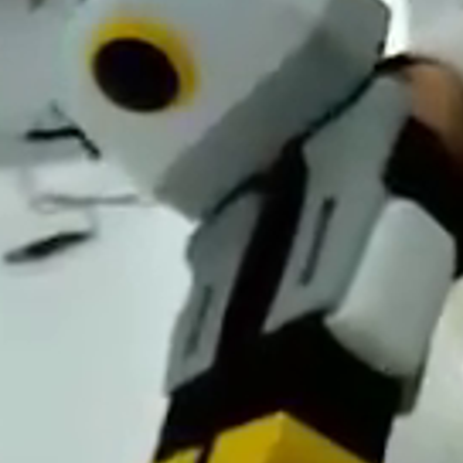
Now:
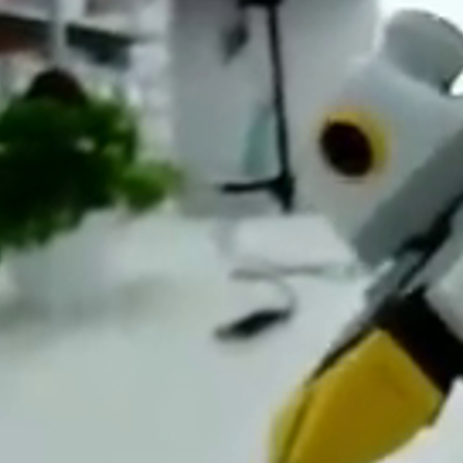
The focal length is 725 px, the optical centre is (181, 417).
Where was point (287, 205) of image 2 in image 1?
[95, 152]
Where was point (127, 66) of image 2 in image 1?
out of view
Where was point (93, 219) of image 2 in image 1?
out of view
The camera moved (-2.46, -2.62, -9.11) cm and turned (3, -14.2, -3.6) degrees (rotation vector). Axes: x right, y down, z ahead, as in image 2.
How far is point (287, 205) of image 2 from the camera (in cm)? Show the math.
In image 1: (95, 152)
Lens distortion: too large to triangulate
Depth ≈ 223.1 cm
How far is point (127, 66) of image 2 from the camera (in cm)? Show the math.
In image 1: out of view, so can't triangulate
Depth ≈ 408.8 cm
